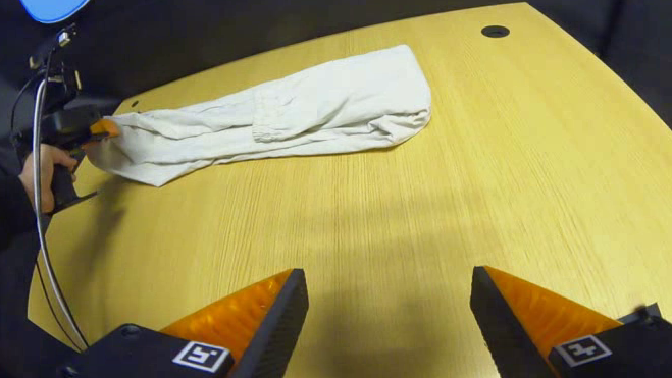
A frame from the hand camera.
range the trousers located at column 300, row 112 to the table located at column 505, row 189:
30.5cm
the table located at column 505, row 189 distance from viewpoint:
31.5cm
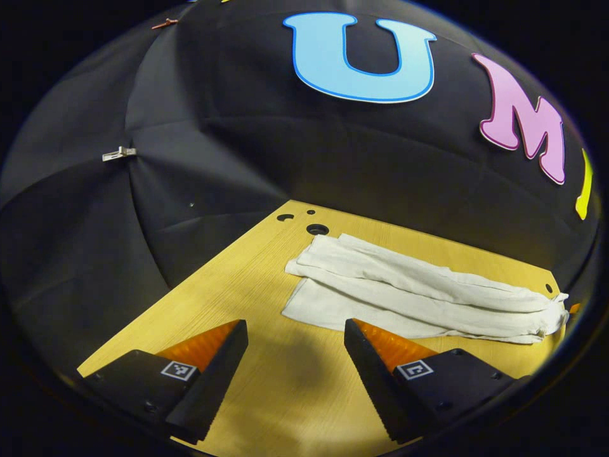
range the yellow wooden table located at column 245, row 298 to pixel column 349, row 205:
37.3cm
the yellow wooden table located at column 245, row 298 distance from viewpoint:
26.1cm
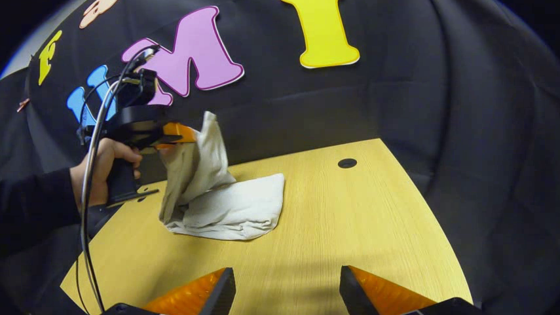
range the white trousers located at column 230, row 205 to the yellow table located at column 309, row 248:
22.9cm
the yellow table located at column 309, row 248 distance from viewpoint:
33.1cm
